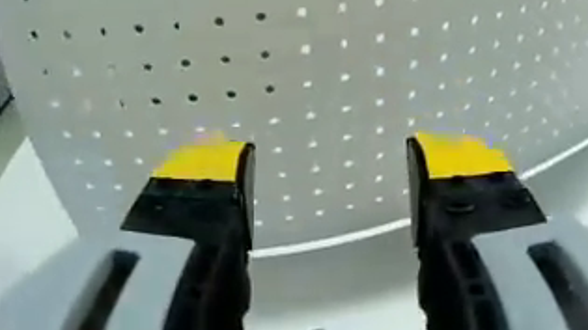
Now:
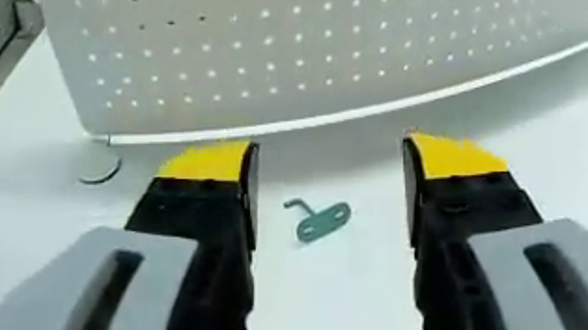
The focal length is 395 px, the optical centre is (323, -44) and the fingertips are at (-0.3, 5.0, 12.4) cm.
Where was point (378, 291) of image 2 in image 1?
out of view
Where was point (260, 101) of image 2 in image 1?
[272, 212]
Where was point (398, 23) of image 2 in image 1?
[419, 124]
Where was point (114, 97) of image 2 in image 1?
[105, 202]
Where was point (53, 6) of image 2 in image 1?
[33, 114]
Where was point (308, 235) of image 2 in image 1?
out of view
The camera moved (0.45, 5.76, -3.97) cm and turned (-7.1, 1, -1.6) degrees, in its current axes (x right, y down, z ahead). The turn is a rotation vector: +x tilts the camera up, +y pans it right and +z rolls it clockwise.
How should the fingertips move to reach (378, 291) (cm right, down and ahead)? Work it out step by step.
Same point in image 1: out of view, so can't triangulate
Estimated depth ≈ 18.3 cm
Right of the camera ≈ 3.5 cm
Down from the camera ≈ 21.5 cm
From the fingertips = (right, down, depth) − fingertips = (3.5, 21.5, 18.3) − (-0.3, 5.0, 12.4) = (3.8, 16.5, 5.9) cm
Would closing now pinch that exact spot? no
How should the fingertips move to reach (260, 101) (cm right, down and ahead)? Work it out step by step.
Same point in image 1: (272, 212)
Lens distortion: too large to triangulate
Estimated depth ≈ 33.7 cm
Right of the camera ≈ -5.7 cm
Down from the camera ≈ 13.1 cm
From the fingertips = (right, down, depth) − fingertips = (-5.7, 13.1, 33.7) − (-0.3, 5.0, 12.4) = (-5.4, 8.1, 21.3) cm
Would closing now pinch that exact spot? no
